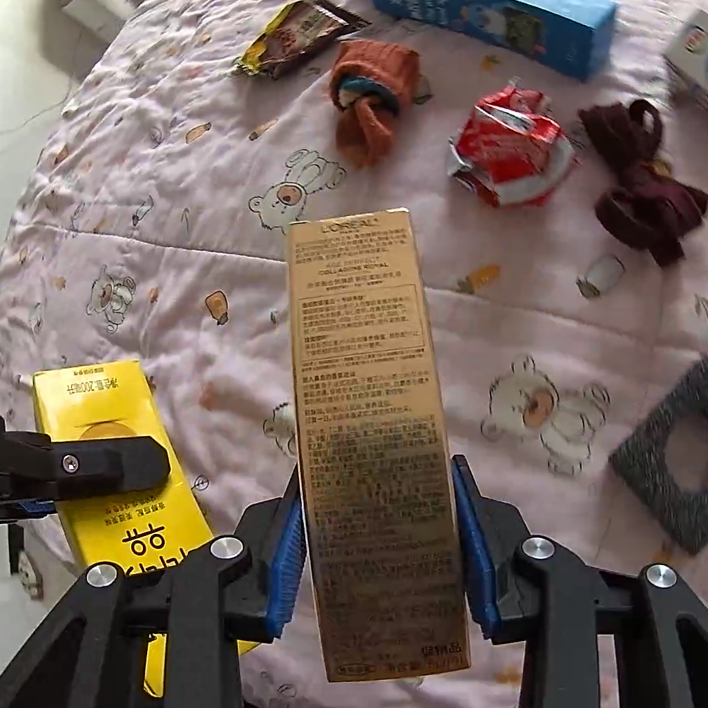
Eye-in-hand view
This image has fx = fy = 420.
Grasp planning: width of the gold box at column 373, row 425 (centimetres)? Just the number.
3.5
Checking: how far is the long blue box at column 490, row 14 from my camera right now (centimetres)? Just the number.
19.0
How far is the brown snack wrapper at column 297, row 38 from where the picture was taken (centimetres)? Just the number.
24.8
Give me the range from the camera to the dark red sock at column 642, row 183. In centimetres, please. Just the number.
16.2
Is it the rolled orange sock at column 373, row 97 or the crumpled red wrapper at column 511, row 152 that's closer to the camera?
crumpled red wrapper
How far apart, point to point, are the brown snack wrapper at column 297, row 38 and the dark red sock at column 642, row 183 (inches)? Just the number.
10.3
